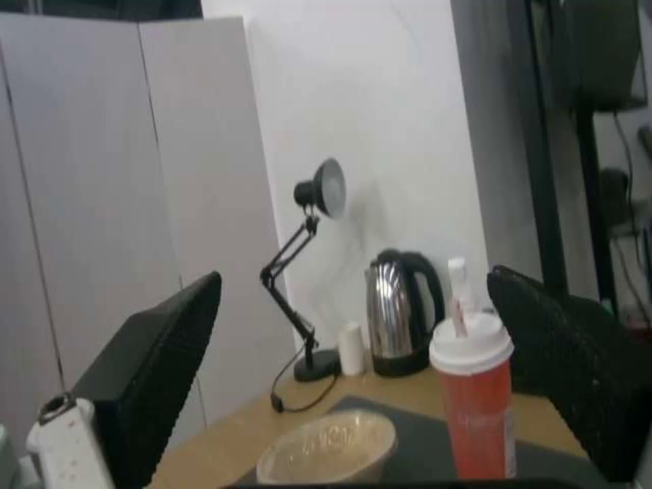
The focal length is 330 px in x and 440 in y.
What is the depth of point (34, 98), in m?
1.09
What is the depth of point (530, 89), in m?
0.75
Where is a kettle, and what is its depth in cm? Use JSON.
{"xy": [401, 318], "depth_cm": 82.1}
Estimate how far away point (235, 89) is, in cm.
135.3
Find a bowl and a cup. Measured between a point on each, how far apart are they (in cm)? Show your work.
Bowl: at (330, 445), depth ≈ 54.4 cm
Cup: at (475, 400), depth ≈ 33.8 cm
Offset in the image plane ≈ 19.6 cm
Depth offset = 54.4 − 33.8 = 20.6 cm
Total distance = √(offset in the image plane² + depth offset²) = √(19.6² + 20.6²) = 28.4 cm
